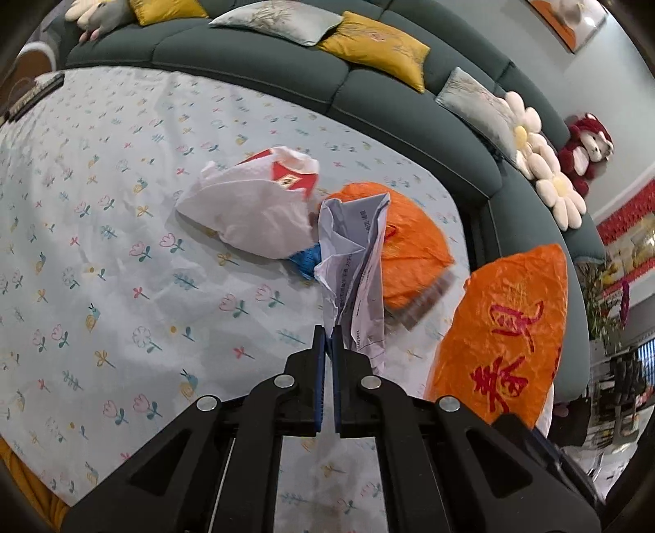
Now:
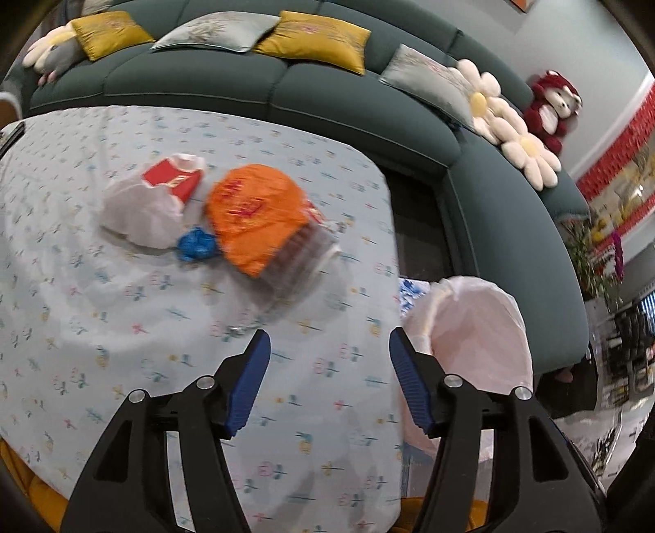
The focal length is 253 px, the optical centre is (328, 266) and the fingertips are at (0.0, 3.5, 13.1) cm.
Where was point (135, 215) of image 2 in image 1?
[248, 215]
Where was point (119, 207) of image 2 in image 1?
[224, 200]
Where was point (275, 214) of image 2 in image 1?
[410, 246]
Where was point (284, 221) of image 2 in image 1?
[428, 258]
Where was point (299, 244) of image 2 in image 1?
[434, 282]
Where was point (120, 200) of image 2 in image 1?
[230, 193]
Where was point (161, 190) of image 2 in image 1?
[291, 193]
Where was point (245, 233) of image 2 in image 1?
[384, 262]
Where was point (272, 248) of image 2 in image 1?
[421, 286]
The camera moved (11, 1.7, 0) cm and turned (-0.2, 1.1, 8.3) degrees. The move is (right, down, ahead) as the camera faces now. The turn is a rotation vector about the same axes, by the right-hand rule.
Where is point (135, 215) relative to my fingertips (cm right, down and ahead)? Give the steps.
Same point in image 1: (248, 215)
Lens distortion: too large to triangulate
Depth by eye ~ 18.1 cm
Right of the camera ~ -18.0 cm
Down from the camera ~ -4.8 cm
From the fingertips = (right, down, depth) - fingertips = (-18.0, -4.8, 18.1) - (0.0, 3.5, 13.1) = (-18.0, -8.3, 5.0) cm
Would closing now pinch that exact spot? no
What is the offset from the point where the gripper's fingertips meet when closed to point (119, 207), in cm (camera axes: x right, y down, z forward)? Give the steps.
Same point in image 1: (224, 200)
Lens distortion: too large to triangulate
Depth by eye ~ 17.3 cm
Right of the camera ~ -19.7 cm
Down from the camera ~ -5.6 cm
From the fingertips = (right, down, depth) - fingertips = (-19.7, -5.6, 17.3) - (0.0, 3.5, 13.1) = (-19.7, -9.1, 4.2) cm
Would closing now pinch that exact spot? no
